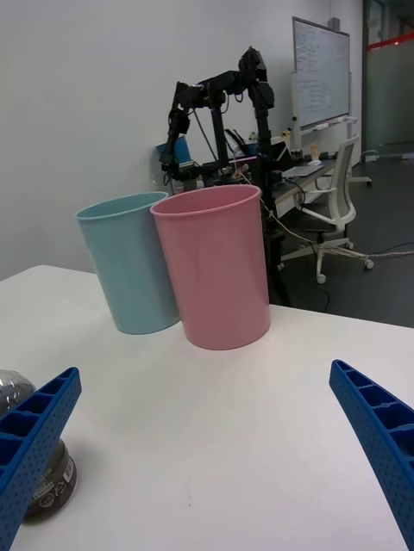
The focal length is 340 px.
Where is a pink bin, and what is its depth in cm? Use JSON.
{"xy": [215, 255], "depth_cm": 45.5}
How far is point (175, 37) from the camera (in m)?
2.113
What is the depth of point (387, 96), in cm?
560.9
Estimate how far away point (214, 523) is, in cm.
29.8
